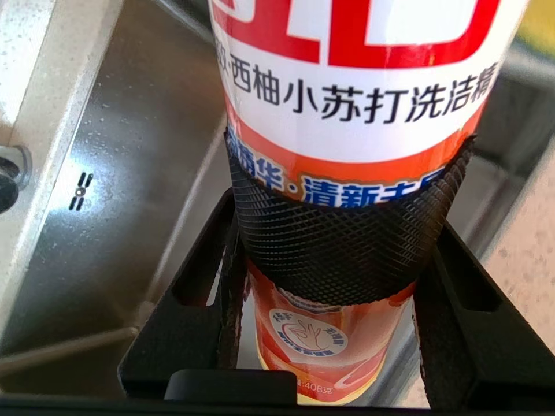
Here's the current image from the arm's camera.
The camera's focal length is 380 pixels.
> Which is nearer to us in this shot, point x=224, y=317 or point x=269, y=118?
Point x=269, y=118, by the look of it.
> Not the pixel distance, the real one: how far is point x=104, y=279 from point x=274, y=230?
About 511 mm, straight-line.
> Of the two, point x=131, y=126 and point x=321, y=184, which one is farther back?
Point x=131, y=126.
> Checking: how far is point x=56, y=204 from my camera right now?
Somewhere near 437 mm.
